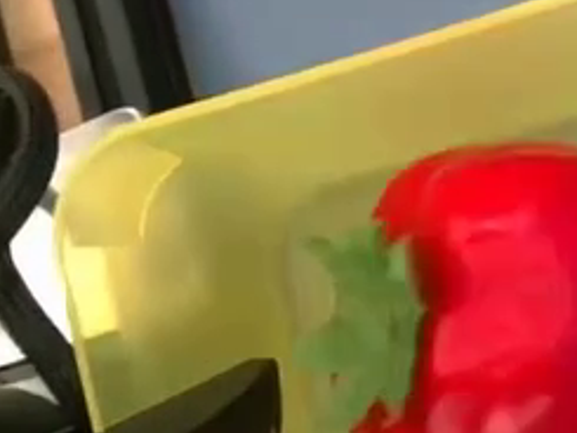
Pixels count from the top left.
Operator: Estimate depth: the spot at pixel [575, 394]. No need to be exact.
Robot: about 11 centimetres
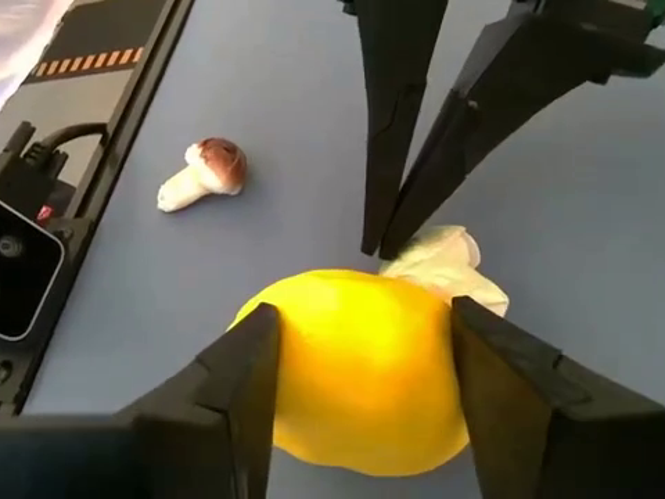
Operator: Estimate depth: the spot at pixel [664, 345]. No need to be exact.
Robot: about 12 centimetres
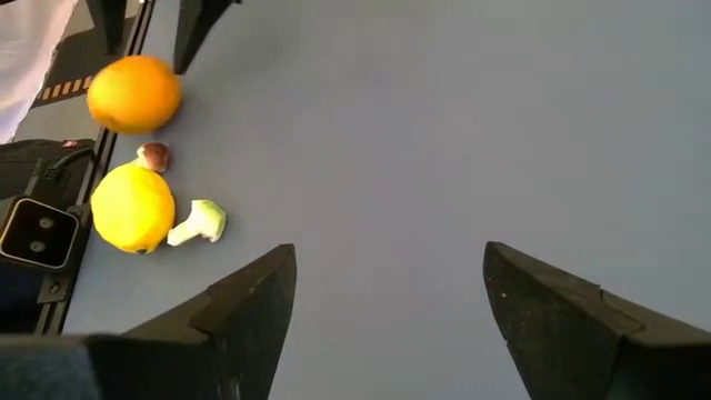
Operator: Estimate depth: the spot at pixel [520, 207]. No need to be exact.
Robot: about 21 centimetres
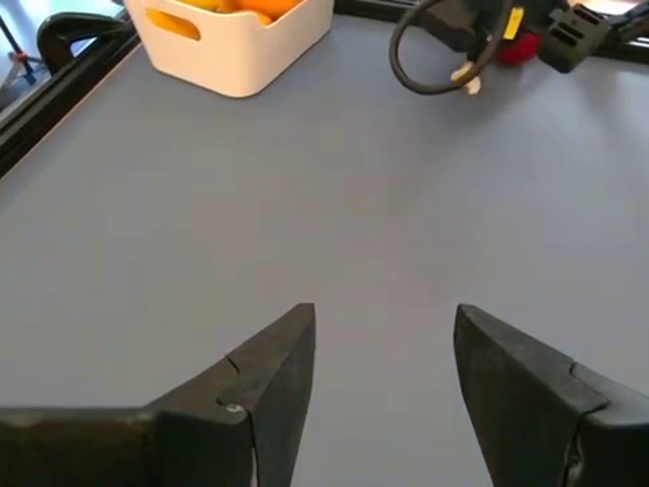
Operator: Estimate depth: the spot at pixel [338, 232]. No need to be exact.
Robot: about 32 centimetres
